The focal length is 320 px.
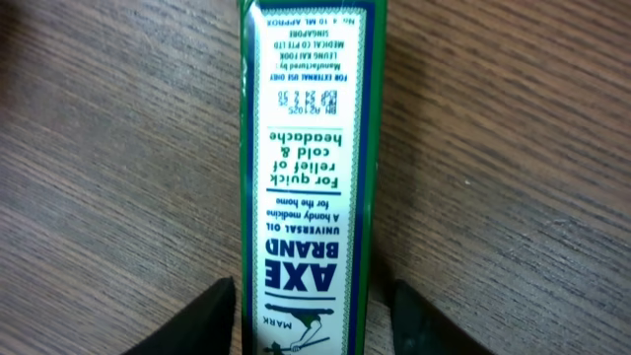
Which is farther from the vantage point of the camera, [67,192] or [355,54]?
[67,192]

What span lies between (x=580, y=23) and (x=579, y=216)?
53 millimetres

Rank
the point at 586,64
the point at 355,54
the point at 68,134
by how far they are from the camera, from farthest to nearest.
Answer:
the point at 68,134
the point at 586,64
the point at 355,54

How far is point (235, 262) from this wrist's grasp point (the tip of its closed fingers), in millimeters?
28

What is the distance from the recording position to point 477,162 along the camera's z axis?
0.092m

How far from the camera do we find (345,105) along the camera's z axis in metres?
0.065

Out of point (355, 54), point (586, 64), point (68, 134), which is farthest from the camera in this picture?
point (68, 134)

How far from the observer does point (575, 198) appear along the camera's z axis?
0.090m

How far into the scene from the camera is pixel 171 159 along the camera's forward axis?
103mm

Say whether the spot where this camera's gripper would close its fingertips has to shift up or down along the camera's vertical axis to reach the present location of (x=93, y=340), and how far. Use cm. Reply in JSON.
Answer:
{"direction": "down", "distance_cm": 2.5}

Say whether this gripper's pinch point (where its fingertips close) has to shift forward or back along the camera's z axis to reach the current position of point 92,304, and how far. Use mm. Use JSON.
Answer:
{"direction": "forward", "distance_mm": 18}

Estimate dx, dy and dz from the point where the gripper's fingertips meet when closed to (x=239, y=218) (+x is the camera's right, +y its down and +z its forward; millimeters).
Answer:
(-23, -21, 8)

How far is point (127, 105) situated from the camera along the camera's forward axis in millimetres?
102

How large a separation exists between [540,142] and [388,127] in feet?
0.139

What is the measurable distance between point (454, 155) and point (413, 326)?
4.8 centimetres

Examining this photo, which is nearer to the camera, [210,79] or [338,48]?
[338,48]

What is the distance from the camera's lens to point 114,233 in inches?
4.27

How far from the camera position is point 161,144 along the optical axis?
0.102 metres

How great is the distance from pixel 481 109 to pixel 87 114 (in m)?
0.123

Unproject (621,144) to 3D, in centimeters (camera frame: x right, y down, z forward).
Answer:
(8.4, -0.9, 8.6)

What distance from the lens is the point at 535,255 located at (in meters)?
0.093

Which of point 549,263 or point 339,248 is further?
point 549,263

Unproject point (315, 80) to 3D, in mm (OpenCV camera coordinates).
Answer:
(1, -19, 65)

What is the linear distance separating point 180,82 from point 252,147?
1.91 inches

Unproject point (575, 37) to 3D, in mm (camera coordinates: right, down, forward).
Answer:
(70, -37, 85)

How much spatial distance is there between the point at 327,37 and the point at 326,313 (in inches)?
2.31

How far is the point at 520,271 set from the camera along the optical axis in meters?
0.094
